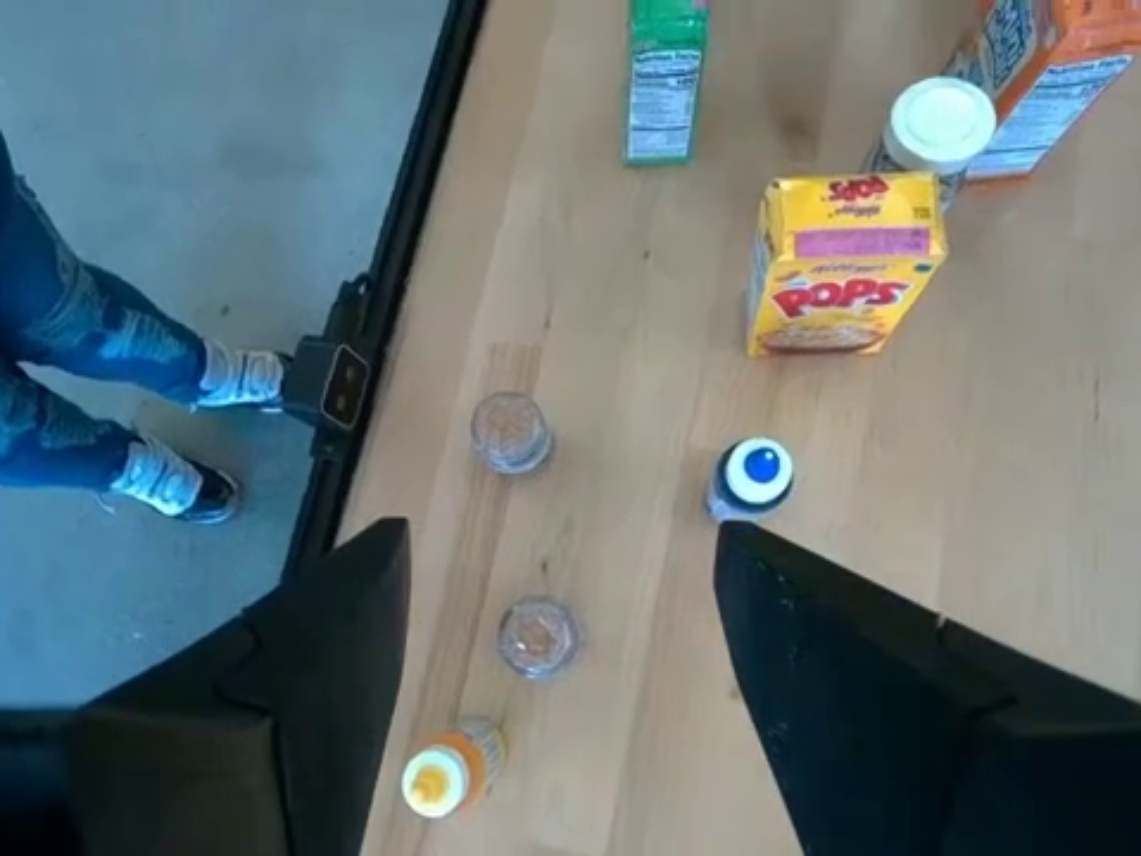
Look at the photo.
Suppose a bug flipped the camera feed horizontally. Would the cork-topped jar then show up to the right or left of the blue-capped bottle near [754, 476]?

Right

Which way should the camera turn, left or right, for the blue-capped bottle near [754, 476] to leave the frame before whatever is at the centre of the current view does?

Left

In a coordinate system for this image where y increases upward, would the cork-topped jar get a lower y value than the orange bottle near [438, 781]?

No

